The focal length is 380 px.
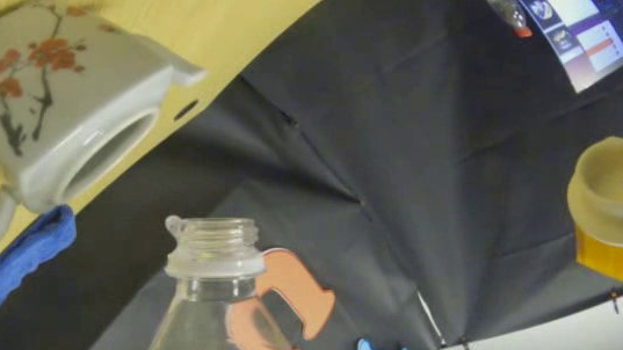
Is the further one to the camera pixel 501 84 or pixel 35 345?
pixel 501 84

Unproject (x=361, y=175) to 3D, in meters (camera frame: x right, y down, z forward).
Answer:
(0.171, -0.003, 1.284)

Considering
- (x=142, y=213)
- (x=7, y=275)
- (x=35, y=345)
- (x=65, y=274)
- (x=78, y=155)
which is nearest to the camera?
(x=78, y=155)

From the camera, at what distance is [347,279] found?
1.212 meters

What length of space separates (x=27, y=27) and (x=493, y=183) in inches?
51.63

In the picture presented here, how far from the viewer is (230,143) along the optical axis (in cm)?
104.8

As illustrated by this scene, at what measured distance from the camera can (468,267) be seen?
4.673ft

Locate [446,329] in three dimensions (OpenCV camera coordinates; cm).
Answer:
(72.7, 82.2, 166.8)

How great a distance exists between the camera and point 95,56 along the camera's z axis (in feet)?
0.342

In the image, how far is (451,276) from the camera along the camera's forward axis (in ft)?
4.826

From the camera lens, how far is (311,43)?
1023 mm

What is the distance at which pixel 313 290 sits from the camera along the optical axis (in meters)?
1.063

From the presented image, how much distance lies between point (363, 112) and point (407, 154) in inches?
8.24

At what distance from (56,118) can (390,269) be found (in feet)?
4.933

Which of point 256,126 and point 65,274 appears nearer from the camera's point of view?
point 65,274

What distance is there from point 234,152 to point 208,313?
38.07 inches

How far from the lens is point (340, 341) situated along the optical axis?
3.514 ft

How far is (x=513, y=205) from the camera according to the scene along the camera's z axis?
1.221 metres

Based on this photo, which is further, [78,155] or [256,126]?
[256,126]

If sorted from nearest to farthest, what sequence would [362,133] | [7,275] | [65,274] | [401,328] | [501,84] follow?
[7,275] < [65,274] < [501,84] < [362,133] < [401,328]

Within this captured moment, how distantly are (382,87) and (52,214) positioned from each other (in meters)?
0.924

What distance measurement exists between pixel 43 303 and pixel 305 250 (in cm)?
75.6

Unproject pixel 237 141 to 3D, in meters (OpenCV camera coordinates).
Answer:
(-0.208, -0.113, 1.072)
